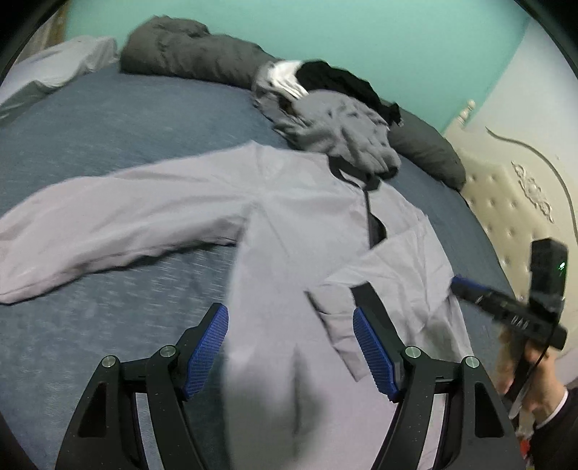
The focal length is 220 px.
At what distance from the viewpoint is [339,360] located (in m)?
0.227

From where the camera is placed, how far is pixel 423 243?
0.455 meters

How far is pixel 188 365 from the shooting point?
0.065m

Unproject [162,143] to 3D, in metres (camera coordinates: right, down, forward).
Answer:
(-0.231, -0.194, 0.326)

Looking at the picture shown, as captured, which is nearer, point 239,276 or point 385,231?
point 239,276

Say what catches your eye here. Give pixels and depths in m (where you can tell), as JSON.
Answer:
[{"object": "pale lilac long-sleeved shirt", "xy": [296, 217], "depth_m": 0.327}, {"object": "blue bed sheet", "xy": [108, 119]}, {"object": "cream tufted headboard", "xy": [513, 202]}]

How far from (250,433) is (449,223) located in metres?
0.853

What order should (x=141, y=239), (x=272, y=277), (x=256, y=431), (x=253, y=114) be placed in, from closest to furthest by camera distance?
(x=256, y=431), (x=141, y=239), (x=272, y=277), (x=253, y=114)

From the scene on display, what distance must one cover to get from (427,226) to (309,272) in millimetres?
408

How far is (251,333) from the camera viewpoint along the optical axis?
8.16 inches

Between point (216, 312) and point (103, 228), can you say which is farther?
point (103, 228)

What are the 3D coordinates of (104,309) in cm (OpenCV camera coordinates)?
(-18.6, 5.8, 16.2)

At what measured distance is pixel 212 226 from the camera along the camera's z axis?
240 mm

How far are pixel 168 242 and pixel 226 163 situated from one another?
171 mm

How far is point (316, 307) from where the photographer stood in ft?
0.863

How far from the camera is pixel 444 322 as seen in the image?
1.132ft

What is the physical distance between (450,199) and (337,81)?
0.722 meters

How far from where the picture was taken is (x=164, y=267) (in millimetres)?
220
